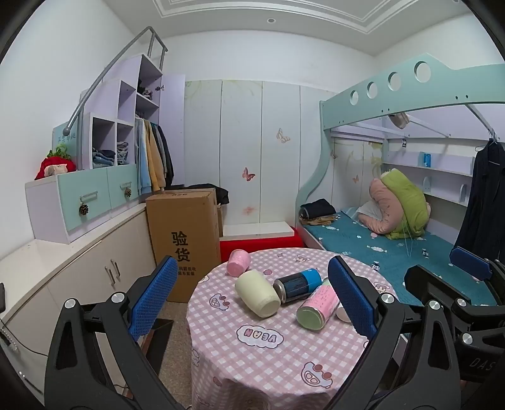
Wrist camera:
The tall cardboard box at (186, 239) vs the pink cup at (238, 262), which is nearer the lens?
pink cup
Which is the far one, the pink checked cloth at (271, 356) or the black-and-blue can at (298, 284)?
black-and-blue can
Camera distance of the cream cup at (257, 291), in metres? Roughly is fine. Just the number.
0.39
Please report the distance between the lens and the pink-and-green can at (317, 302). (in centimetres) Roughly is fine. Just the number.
34
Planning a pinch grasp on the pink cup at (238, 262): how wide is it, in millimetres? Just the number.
68
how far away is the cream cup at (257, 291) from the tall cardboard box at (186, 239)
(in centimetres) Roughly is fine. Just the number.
92
